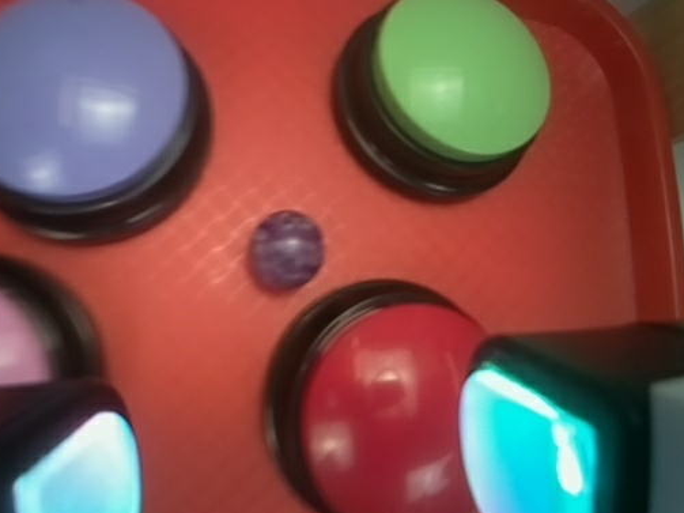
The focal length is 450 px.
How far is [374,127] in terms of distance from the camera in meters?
0.16

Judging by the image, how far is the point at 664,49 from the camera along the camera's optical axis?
0.21 m

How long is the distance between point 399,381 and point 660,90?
19.4 centimetres

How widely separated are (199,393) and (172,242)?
0.05 metres

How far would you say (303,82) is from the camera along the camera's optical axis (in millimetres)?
176

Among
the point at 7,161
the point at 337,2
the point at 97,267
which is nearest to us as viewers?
the point at 7,161

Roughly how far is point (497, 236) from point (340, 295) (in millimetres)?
78

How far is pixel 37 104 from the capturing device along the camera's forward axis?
12.1cm

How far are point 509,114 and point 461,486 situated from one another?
0.13 meters

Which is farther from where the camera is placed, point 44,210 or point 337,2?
point 337,2

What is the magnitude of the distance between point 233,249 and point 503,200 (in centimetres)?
11.6

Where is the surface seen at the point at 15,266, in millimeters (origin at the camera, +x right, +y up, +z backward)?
(-103, -3, -131)

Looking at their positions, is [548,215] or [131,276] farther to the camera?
[548,215]

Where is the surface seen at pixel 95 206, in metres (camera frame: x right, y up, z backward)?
(-0.076, 0.015, -0.131)

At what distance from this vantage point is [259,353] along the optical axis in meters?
0.16

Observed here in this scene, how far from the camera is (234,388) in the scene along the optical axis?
153 millimetres

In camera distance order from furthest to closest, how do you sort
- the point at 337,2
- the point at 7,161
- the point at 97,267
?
the point at 337,2
the point at 97,267
the point at 7,161

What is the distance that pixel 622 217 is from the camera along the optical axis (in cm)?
21.5

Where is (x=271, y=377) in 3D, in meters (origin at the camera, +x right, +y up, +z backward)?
(-0.024, -0.042, -0.153)

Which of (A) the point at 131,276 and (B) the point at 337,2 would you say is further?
(B) the point at 337,2

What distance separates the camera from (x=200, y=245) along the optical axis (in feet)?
0.51

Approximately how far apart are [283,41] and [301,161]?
0.167ft

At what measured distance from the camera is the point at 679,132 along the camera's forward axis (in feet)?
0.69
